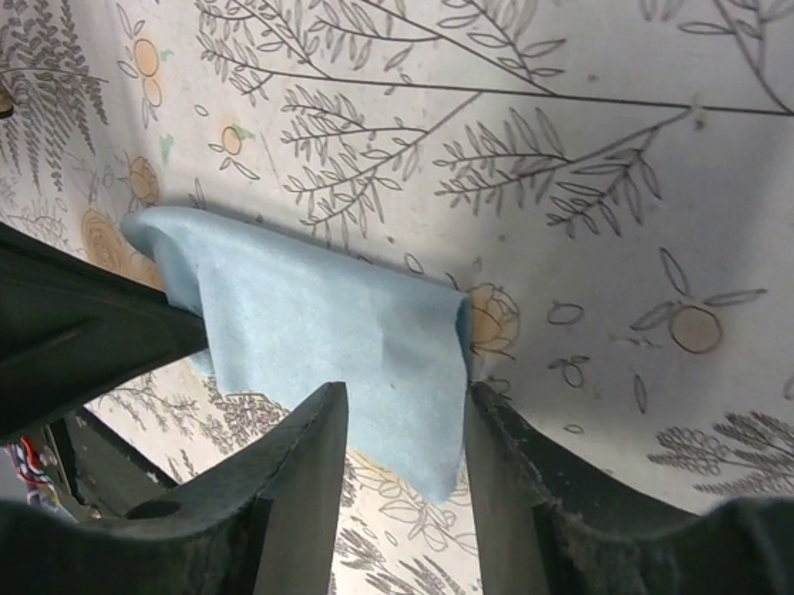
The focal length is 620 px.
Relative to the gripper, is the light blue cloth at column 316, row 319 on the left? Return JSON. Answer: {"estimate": true}
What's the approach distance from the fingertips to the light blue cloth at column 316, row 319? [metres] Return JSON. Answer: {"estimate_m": 0.032}
